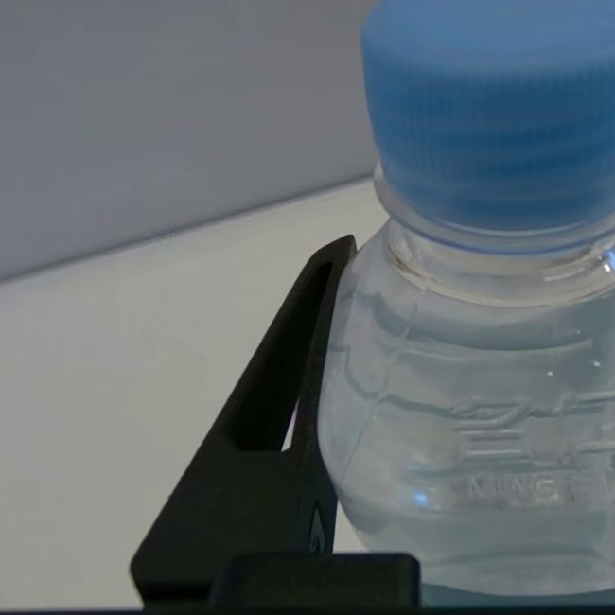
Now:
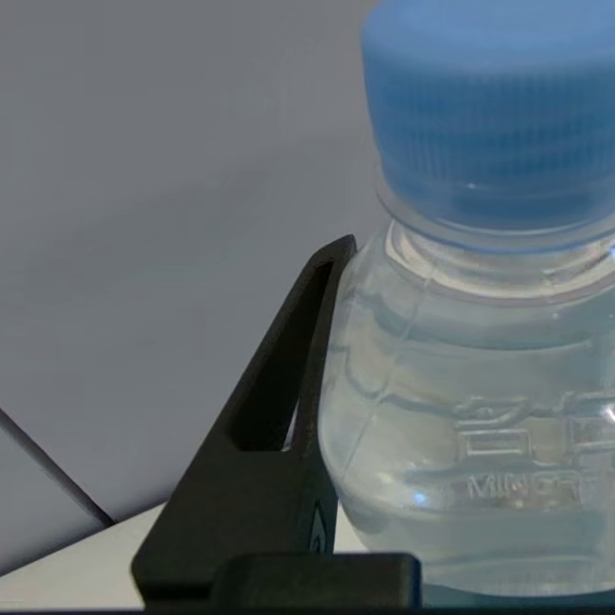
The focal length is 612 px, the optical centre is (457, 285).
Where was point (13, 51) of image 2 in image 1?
out of view
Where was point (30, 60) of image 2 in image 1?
out of view
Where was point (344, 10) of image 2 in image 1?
out of view
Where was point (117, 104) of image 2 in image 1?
out of view
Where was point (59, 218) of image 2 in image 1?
out of view
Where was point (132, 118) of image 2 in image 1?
out of view
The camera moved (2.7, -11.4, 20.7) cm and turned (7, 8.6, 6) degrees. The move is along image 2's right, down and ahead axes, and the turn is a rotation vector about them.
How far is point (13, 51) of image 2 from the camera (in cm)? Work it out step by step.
In image 1: out of view, so can't triangulate
Depth by eye ≈ 12.5 cm
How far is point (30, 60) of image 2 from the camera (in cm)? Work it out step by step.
In image 1: out of view, so can't triangulate
Depth by eye ≈ 12.7 cm
